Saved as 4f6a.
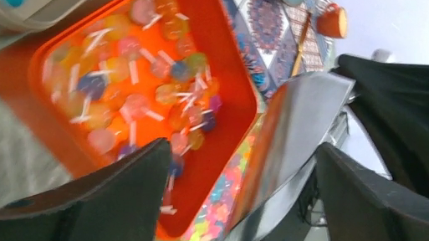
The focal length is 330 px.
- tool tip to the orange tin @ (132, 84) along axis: 0.119 m
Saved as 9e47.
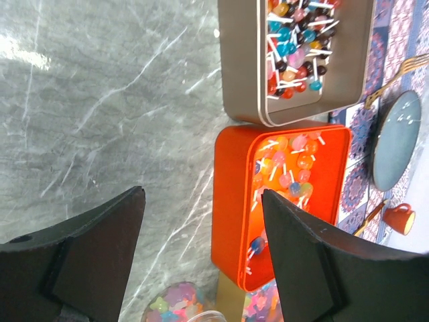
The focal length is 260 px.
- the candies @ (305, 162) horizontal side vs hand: Right
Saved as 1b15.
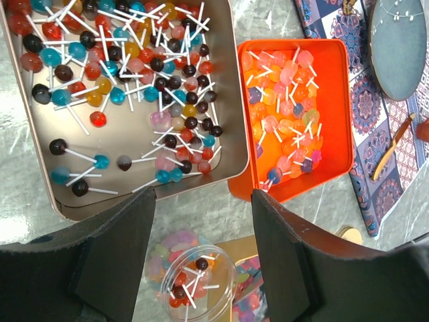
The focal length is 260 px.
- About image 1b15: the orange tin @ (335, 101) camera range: 0.378 m
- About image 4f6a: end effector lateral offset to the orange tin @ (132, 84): Left: 0.106 m
